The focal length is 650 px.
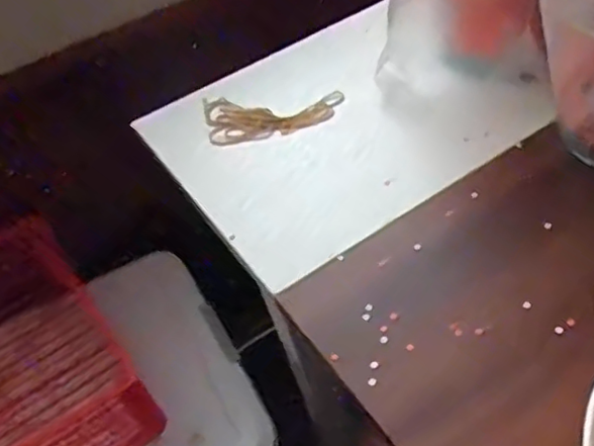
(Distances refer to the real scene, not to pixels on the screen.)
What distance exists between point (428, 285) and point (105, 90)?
19.55 inches

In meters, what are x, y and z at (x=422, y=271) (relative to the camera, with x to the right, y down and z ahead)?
(0.099, 0.038, 0.498)

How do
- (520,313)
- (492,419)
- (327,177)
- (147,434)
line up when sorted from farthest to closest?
(147,434), (327,177), (520,313), (492,419)

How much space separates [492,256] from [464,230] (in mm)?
36

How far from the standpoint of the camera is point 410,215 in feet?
1.783

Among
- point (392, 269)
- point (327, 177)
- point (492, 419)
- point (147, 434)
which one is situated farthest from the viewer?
point (147, 434)

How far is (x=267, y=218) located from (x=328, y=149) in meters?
0.099

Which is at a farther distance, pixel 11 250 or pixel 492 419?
pixel 11 250

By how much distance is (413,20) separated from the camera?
590 mm

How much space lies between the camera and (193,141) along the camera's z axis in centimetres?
65.5

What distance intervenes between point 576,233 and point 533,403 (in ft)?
0.483

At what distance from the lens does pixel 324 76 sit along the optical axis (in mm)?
709

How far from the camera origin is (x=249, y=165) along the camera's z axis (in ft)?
2.049

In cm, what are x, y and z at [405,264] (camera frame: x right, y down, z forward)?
(8.7, 3.3, 50.5)

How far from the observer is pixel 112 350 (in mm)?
815

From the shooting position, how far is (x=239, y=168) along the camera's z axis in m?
0.621

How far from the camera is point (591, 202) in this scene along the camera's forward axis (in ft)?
1.640

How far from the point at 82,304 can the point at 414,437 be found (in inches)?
18.21

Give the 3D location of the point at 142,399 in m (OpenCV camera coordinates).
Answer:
(-0.199, 0.233, 0.875)

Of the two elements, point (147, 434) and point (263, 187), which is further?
point (147, 434)

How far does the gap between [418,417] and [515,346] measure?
3.43 inches

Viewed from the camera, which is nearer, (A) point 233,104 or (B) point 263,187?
(B) point 263,187

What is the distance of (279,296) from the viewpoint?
1.658 ft
